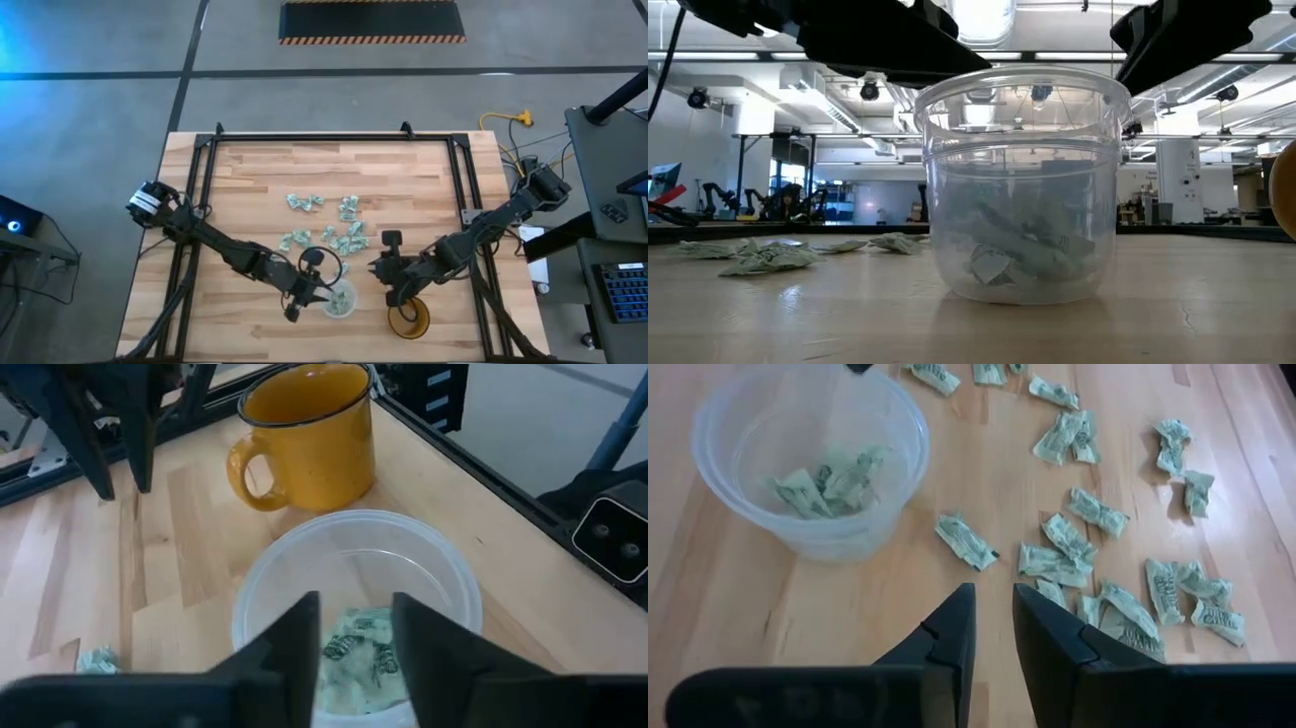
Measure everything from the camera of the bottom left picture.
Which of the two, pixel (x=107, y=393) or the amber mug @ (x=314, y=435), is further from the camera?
The amber mug @ (x=314, y=435).
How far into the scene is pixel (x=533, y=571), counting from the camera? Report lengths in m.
0.224 m.
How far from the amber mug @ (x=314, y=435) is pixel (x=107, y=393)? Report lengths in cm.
12.8 cm.
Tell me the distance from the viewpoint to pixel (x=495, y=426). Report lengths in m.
1.639 m.
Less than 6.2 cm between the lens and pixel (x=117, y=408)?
No.
